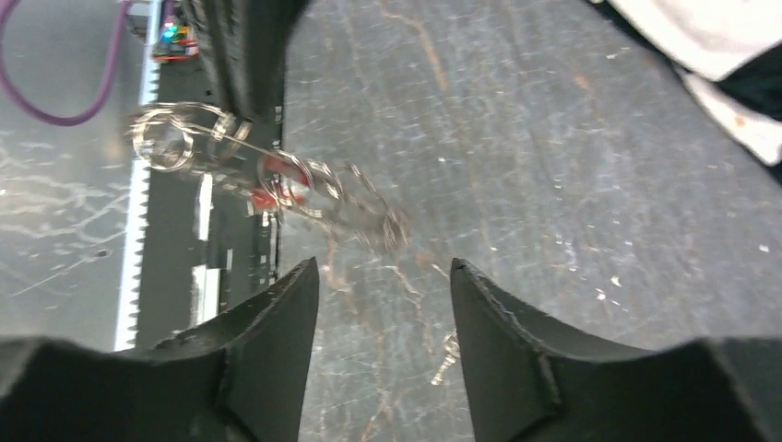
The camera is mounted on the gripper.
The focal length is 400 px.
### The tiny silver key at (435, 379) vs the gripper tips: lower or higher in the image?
lower

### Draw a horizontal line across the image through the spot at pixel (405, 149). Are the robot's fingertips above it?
no

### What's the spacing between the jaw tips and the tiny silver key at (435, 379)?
about 0.264 metres

